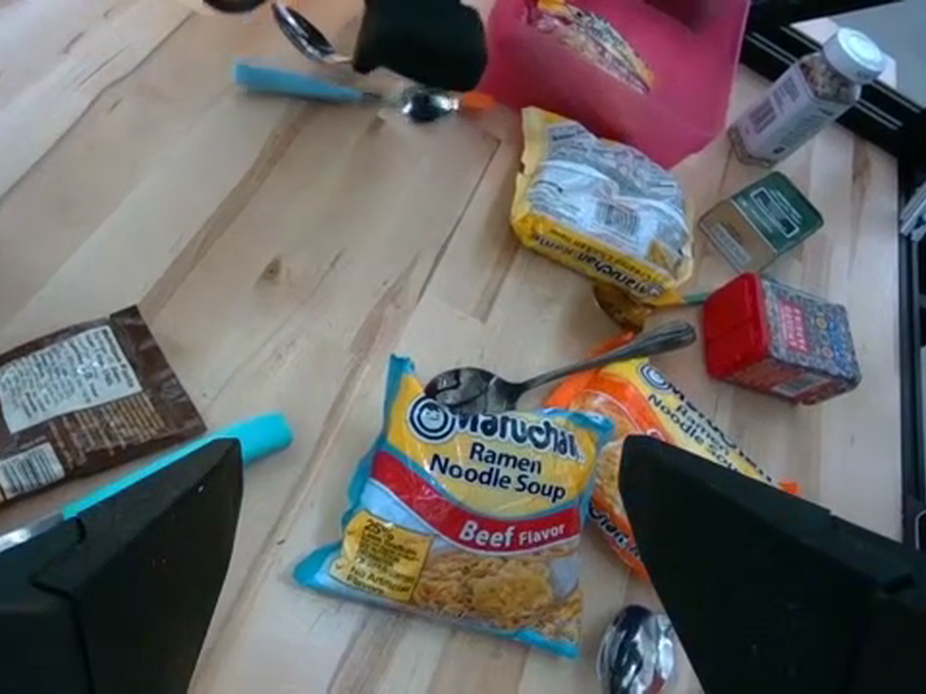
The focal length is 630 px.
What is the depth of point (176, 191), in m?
0.366
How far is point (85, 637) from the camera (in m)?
0.061
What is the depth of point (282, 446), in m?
0.313
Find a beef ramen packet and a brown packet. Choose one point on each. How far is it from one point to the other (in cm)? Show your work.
Beef ramen packet: pixel (456, 550), depth ≈ 27.9 cm
Brown packet: pixel (74, 403), depth ≈ 28.9 cm
Offset across the image ≈ 18.7 cm
Depth offset = 28.9 − 27.9 = 1.0 cm
Distance = √(offset across the image² + depth offset²) = √(18.7² + 1.0²) = 18.7 cm
